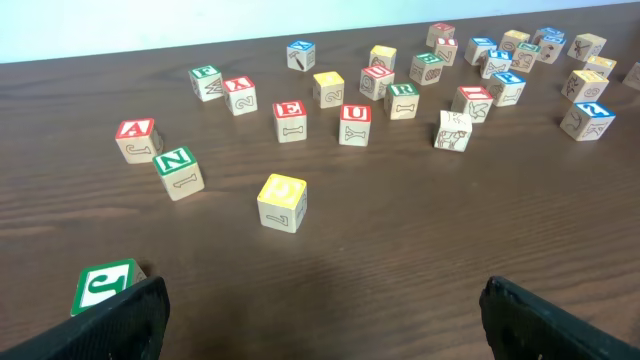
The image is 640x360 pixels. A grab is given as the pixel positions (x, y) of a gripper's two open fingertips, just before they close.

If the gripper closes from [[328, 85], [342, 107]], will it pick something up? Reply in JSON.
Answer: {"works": true}

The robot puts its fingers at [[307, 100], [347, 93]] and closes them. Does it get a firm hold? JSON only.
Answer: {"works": true}

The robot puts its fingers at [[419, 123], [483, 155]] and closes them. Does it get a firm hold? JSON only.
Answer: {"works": true}

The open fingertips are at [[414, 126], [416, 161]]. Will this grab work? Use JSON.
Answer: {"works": false, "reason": "misses"}

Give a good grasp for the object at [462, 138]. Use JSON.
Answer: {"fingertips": [[423, 134], [474, 142]]}

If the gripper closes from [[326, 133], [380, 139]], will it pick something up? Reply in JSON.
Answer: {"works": true}

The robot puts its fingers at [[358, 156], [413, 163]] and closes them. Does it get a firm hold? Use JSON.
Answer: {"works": false, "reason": "misses"}

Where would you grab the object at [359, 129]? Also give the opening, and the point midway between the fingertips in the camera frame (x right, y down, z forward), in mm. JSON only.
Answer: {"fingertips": [[329, 130], [378, 133]], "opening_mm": 51, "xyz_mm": [33, -50, 340]}

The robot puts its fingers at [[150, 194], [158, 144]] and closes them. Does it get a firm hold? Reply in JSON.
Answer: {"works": false, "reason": "slips"}

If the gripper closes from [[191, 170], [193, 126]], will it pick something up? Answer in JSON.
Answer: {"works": false, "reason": "finger_hits_object"}

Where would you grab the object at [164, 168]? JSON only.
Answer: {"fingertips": [[151, 192], [210, 168]]}

